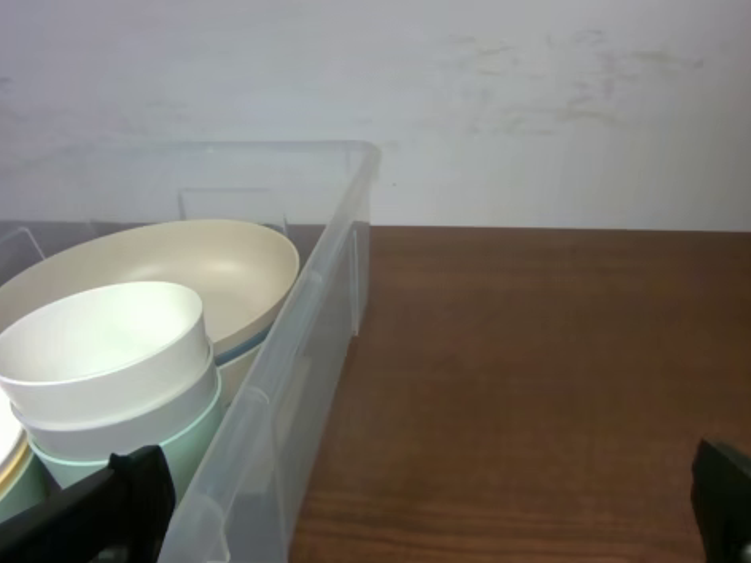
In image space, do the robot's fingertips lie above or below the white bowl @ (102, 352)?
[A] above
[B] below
[B] below
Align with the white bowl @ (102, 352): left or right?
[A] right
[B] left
[B] left
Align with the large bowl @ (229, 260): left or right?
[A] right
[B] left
[B] left
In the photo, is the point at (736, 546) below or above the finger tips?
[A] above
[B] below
[B] below
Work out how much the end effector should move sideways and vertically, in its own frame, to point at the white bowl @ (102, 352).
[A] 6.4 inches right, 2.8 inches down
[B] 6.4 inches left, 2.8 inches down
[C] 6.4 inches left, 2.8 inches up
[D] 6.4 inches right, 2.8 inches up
[B] 6.4 inches left, 2.8 inches down
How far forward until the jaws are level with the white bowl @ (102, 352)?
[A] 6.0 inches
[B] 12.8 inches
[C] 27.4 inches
[A] 6.0 inches
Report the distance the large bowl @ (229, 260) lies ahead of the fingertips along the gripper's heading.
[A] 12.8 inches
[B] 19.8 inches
[A] 12.8 inches
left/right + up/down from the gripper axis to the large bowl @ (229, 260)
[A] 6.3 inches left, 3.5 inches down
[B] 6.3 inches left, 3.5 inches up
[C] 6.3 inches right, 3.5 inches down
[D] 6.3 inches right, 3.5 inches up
[A] 6.3 inches left, 3.5 inches down
